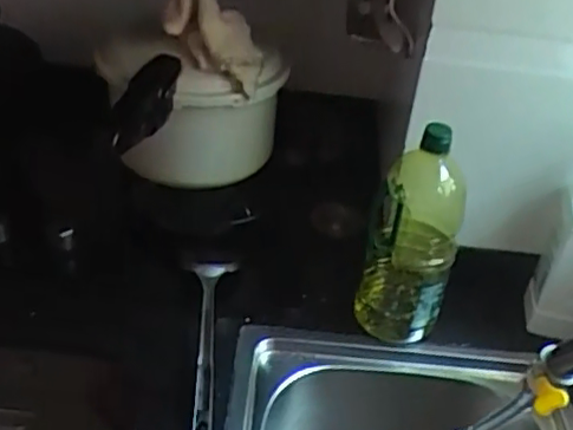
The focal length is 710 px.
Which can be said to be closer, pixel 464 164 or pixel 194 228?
pixel 464 164

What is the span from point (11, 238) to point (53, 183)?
0.104 m

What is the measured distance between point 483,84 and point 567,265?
25.0 cm

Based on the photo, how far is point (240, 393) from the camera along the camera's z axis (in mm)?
845

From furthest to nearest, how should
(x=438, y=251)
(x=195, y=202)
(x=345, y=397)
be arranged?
(x=195, y=202), (x=345, y=397), (x=438, y=251)

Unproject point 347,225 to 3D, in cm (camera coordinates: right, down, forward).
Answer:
(9.6, 1.6, 110.2)

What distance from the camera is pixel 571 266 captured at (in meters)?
0.876

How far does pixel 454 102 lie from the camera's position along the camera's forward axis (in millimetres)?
875

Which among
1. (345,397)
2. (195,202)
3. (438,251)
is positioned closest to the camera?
(438,251)

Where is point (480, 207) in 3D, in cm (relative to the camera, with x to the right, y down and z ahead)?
(27.1, -1.1, 98.2)

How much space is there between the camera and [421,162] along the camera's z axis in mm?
839

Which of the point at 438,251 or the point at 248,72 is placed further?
the point at 248,72

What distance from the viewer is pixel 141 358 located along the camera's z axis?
103.2 centimetres

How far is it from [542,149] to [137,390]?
680 millimetres

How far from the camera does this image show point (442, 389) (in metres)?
0.927

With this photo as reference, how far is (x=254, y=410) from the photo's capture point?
852 millimetres

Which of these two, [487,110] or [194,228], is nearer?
[487,110]

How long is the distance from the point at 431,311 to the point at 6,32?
97.6 centimetres

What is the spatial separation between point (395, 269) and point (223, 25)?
40.1 centimetres

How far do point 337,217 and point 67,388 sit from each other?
0.464m

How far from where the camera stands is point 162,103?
930mm

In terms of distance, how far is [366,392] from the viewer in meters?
0.937

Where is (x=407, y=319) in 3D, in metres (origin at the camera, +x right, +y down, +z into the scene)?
(0.155, 0.135, 0.905)
